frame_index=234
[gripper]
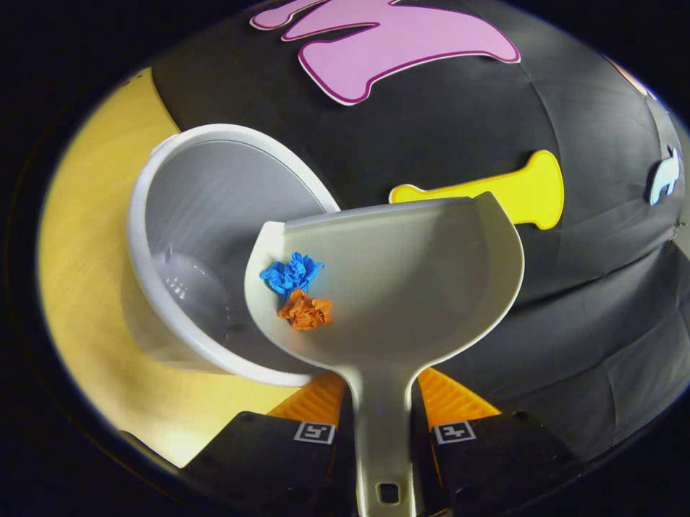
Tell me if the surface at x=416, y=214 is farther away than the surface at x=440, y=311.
Yep.

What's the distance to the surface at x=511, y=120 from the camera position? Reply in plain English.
It's 186 mm away.

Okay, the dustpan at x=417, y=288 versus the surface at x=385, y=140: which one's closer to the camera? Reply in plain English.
Going with the dustpan at x=417, y=288.

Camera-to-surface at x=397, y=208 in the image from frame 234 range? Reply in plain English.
I'd say 174 mm.

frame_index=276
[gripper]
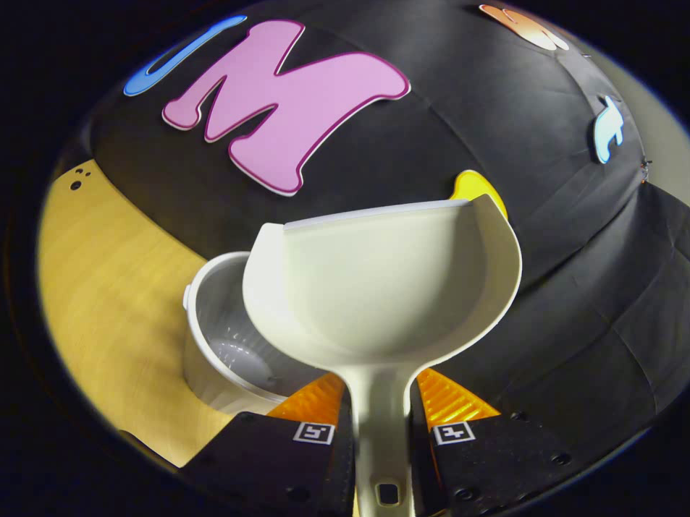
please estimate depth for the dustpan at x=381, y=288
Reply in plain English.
Approximately 152 mm.

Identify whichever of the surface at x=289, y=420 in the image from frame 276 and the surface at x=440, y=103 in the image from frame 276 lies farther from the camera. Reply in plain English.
I'd go with the surface at x=440, y=103 in the image from frame 276.

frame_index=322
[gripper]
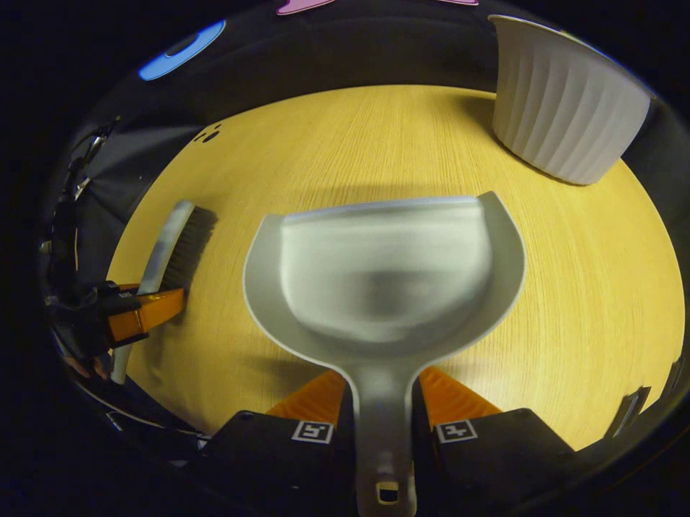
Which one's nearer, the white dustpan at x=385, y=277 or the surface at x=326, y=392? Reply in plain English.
The surface at x=326, y=392 is nearer.

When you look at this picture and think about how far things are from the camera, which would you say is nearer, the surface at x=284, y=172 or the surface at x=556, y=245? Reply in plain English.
The surface at x=556, y=245 is in front.

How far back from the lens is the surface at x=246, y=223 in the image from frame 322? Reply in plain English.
It's 249 mm away.

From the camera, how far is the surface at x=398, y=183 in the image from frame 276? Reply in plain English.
I'd say 307 mm.

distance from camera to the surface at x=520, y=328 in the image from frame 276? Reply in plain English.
It's about 442 mm away.

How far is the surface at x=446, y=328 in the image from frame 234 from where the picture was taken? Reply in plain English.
Its depth is about 132 mm.

